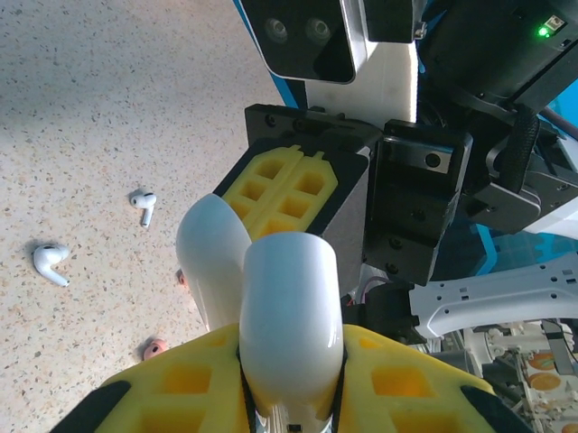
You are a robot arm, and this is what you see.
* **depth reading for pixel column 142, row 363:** 6.8 cm
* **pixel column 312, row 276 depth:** 6.9 cm
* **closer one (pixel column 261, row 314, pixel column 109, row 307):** Pixel column 261, row 314
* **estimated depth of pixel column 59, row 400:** 23.5 cm
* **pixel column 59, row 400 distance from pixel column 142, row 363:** 23.1 cm
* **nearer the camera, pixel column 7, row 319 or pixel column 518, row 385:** Pixel column 7, row 319
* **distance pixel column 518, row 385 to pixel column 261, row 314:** 424.2 cm
